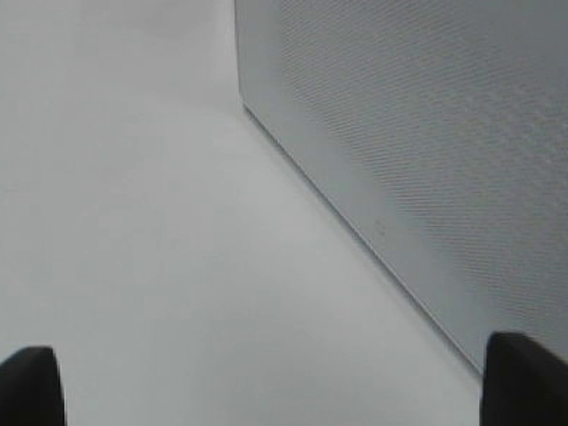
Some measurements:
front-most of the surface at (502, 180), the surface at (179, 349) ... surface at (502, 180)
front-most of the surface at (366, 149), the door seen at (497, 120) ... door seen at (497, 120)
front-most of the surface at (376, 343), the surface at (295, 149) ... surface at (376, 343)
